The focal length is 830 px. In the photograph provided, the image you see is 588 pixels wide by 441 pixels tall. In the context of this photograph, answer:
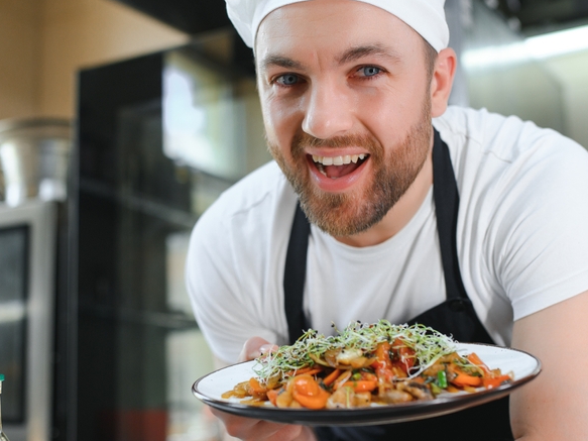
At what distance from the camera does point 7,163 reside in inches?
113

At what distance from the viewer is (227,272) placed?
136cm

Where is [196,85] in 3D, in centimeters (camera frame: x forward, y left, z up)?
(242, 29, 39)

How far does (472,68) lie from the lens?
6.87 ft

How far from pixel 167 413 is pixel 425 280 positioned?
51.8 inches

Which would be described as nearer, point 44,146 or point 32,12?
point 44,146

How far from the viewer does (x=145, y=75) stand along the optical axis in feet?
8.20

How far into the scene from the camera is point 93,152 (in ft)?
8.26

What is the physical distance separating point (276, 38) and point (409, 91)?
194 millimetres

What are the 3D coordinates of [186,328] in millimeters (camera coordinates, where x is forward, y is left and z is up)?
(2377, 313, -313)

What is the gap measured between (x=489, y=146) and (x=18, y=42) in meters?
3.41

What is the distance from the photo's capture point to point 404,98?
3.73 ft

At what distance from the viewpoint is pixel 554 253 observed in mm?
1088

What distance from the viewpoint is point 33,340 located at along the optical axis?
2.51 metres

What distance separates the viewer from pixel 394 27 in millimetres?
1136

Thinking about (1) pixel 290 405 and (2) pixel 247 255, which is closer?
(1) pixel 290 405

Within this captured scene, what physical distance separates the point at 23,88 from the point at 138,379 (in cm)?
225

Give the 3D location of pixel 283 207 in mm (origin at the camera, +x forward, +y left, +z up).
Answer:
(1354, 17, 21)

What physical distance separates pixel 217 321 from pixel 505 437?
1.62ft

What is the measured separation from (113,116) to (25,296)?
637mm

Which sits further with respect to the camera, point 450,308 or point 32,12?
point 32,12

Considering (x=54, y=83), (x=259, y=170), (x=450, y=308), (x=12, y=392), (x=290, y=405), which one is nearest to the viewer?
(x=290, y=405)

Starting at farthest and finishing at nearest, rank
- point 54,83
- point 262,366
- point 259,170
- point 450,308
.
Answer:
point 54,83 → point 259,170 → point 450,308 → point 262,366
